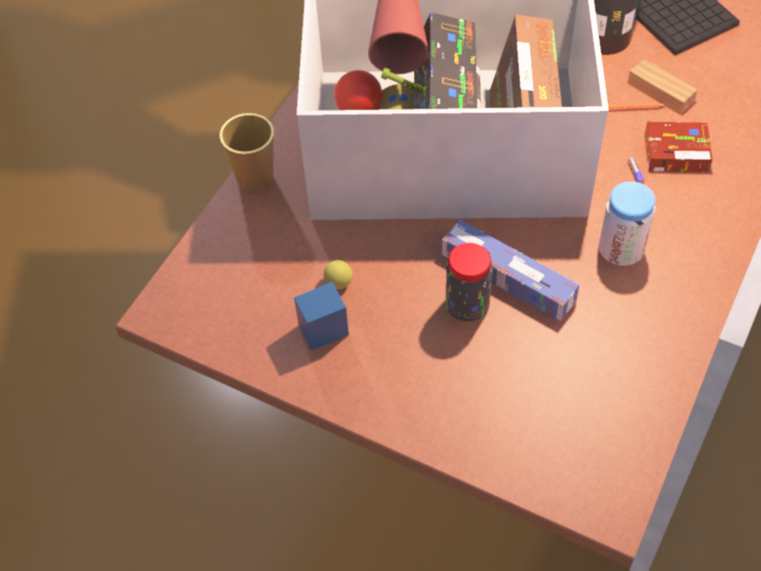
The straight-line distance between the jar located at 627,223 and the block located at 321,316 is 0.42 metres.
The ball located at 338,274 is at a depth of 1.58 metres.
In camera coordinates, the cup located at 398,46 has a depth of 1.68 metres.
The distance between the lens and the jar located at 627,223 is 1.54 metres.
When the spot at 633,81 and the block located at 321,316 are compared by camera distance, the farther is the spot at 633,81.
From the look of it, the spot at 520,151 is 1.56 metres from the camera.
The distance of the spot at 520,151 from the cup located at 398,46 is about 0.26 metres.
